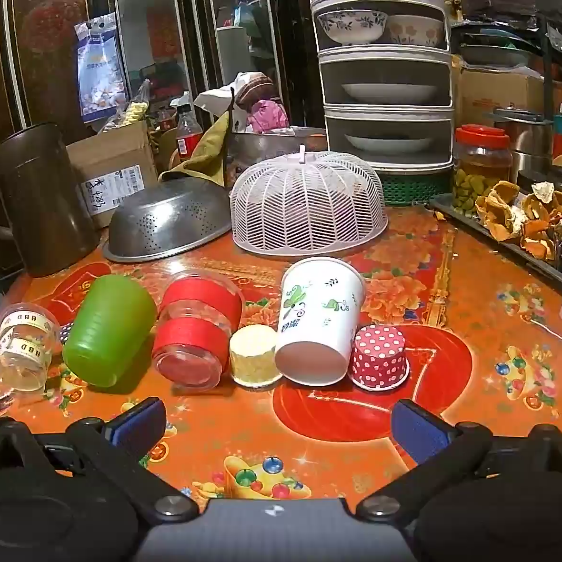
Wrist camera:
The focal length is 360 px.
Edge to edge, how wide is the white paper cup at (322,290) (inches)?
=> about 2.2 inches
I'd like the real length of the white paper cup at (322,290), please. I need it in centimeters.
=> about 9.9 centimeters
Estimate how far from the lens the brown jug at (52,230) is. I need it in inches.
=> about 19.9 inches
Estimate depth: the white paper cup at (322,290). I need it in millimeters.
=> about 255 millimeters
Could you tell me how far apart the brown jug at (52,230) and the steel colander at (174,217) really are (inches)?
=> about 9.1 inches
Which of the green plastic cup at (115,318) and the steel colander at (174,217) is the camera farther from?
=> the steel colander
